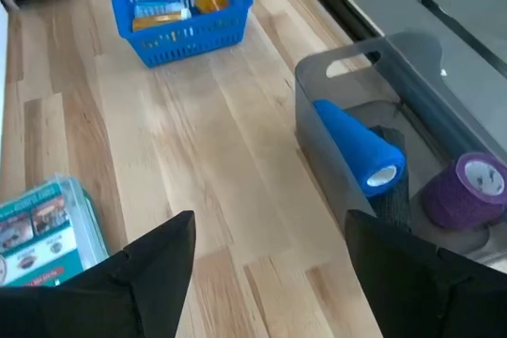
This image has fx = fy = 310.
**In the camera's view, should the gripper head left or right to get from the blue roll at (356, 147) to the purple roll at (471, 191)? Return JSON.**
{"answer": "right"}

**Which side of the image centre has room free of the blue roll at (356, 147), left or right? Return JSON.**
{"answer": "left"}

